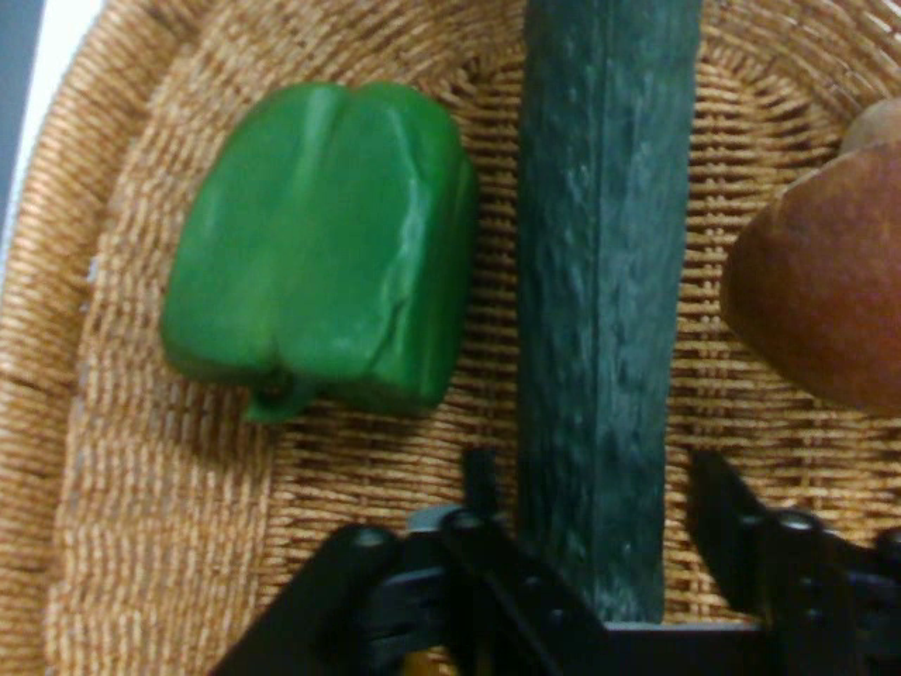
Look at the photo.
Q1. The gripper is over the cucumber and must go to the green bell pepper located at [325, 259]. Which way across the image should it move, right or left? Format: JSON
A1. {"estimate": "left"}

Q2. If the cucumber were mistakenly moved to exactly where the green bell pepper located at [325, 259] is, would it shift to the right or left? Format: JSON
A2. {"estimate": "left"}

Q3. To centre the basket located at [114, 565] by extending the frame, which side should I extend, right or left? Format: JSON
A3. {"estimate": "left"}

